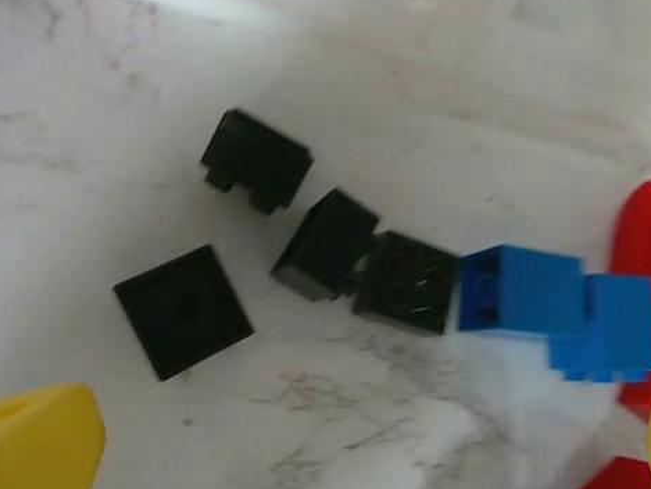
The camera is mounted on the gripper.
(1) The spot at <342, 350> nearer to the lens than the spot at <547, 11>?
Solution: Yes.
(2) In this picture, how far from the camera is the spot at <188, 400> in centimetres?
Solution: Roughly 18.6 cm from the viewpoint.
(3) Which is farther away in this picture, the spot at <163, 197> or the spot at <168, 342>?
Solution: The spot at <163, 197>, it's more distant.
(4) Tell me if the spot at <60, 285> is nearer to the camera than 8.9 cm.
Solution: No.
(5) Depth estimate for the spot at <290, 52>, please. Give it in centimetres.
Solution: 22.1 cm from the camera.
